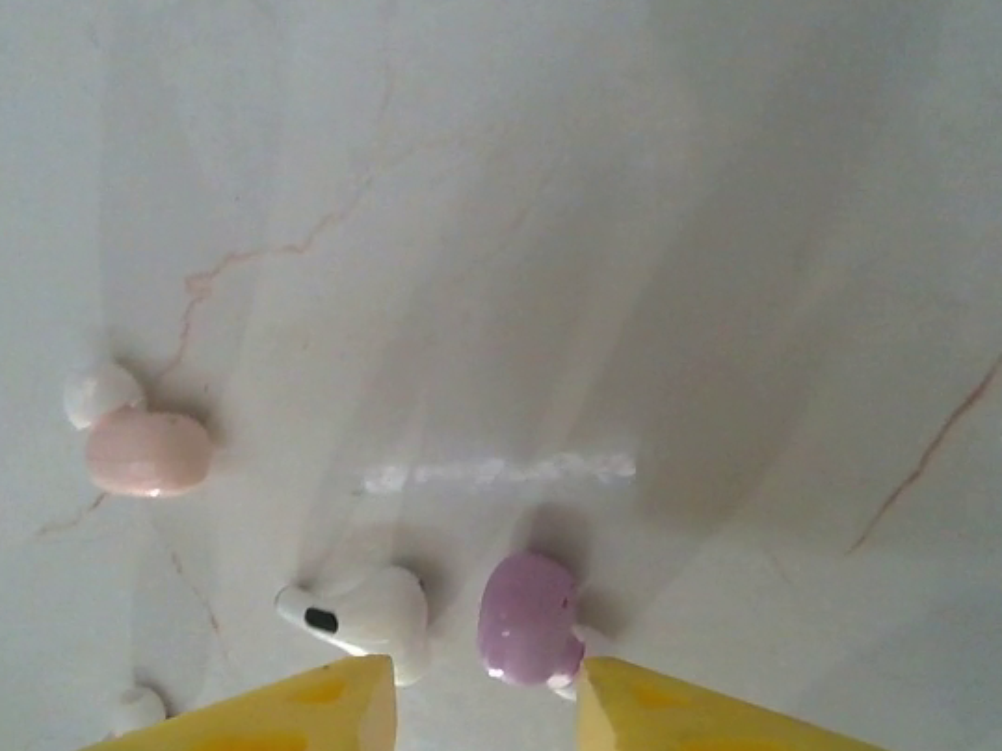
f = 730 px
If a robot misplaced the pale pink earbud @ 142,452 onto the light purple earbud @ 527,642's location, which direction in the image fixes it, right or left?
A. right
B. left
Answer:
B.
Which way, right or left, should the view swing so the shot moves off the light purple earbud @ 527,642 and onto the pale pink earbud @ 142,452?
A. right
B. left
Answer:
B.
